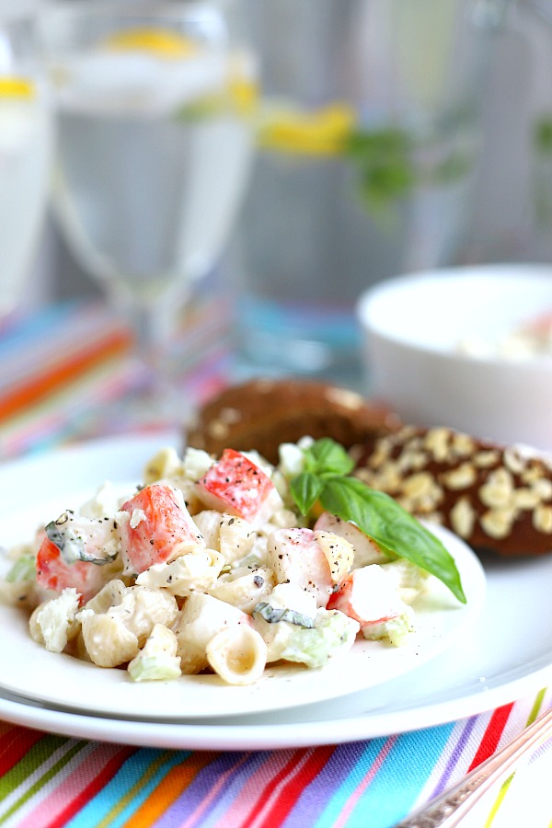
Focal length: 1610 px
Which of these two is the bigger thing: the lemon slice at (307, 130), the imitation crab chunk at (239, 488)?
lemon slice
Could you estimate how far the lemon slice at (307, 130) is from the camera in cm?
80.2
What's the range from the camera to the green herb sprig in cm?
49.8
Measure the width of the imitation crab chunk at (239, 488) from the image. [cm]
1.7
